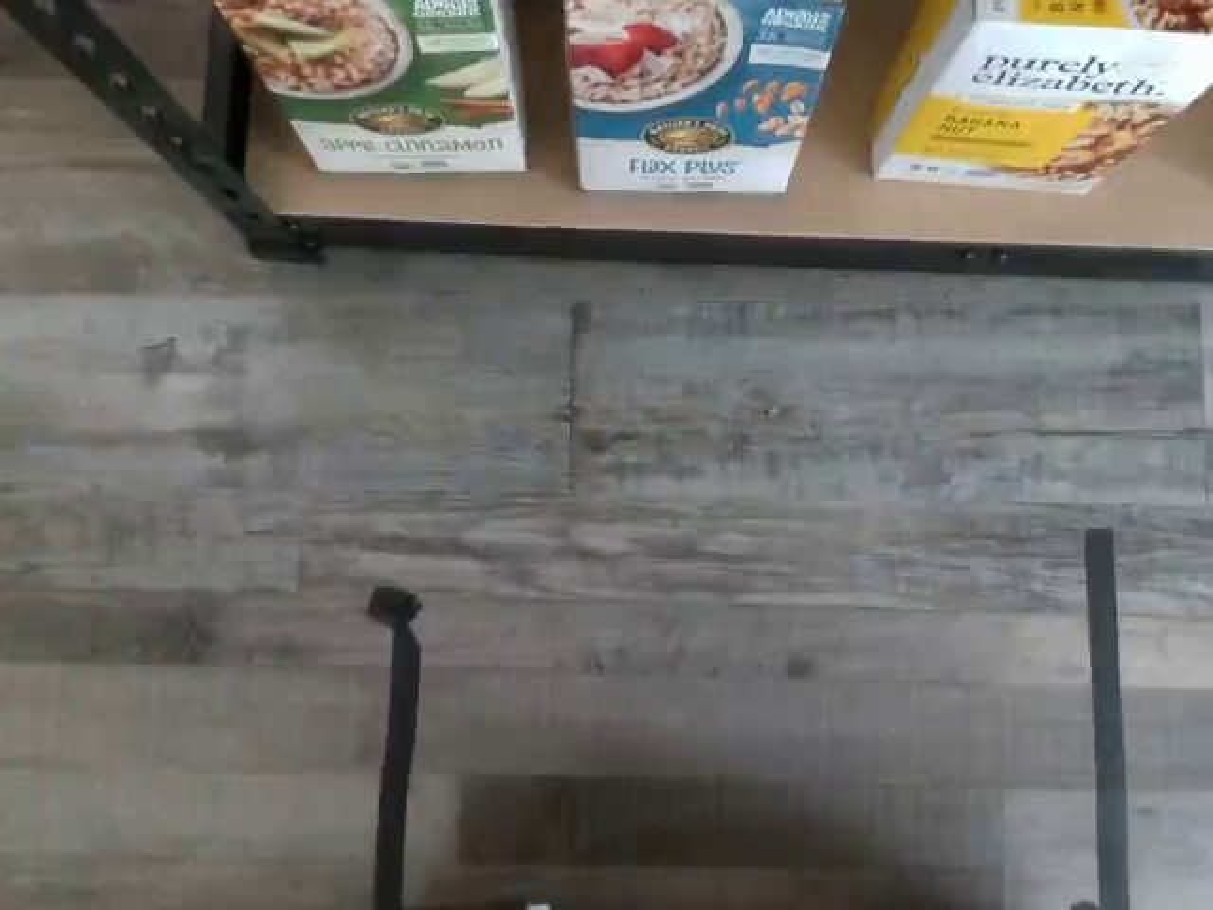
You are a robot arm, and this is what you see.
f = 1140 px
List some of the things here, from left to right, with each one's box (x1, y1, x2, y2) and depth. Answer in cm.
- green oatmeal box: [216, 0, 525, 173], 58.3 cm
- blue oatmeal box: [565, 0, 845, 193], 58.2 cm
- white yellow cereal box: [872, 0, 1213, 193], 57.4 cm

